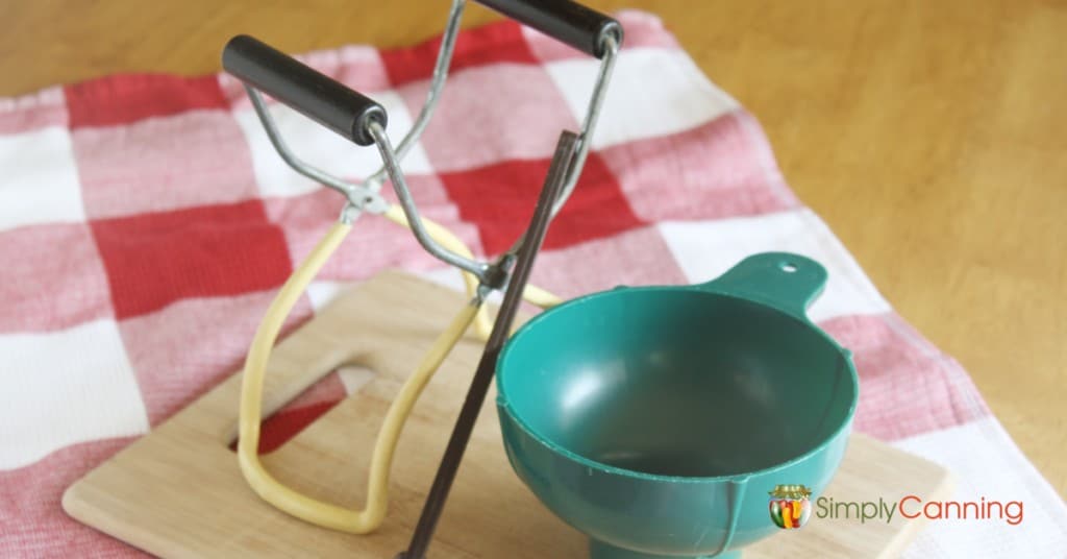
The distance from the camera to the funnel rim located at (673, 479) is seventy-nine centimetres.
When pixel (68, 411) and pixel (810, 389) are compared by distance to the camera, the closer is pixel (810, 389).
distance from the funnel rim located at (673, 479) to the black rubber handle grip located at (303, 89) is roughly twenty centimetres
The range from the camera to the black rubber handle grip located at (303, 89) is eighty-three centimetres.
